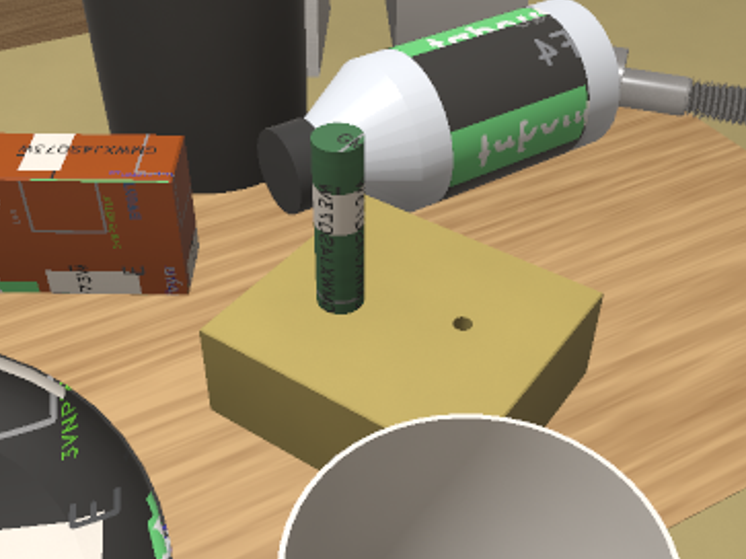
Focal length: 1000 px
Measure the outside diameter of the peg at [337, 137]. About 1.4 cm
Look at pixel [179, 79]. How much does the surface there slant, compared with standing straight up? About 1 degree
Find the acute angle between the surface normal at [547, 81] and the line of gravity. About 53 degrees
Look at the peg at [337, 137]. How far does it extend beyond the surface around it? About 5.3 cm
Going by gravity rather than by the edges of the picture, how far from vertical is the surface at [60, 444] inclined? About 66 degrees
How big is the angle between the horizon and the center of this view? About 40 degrees
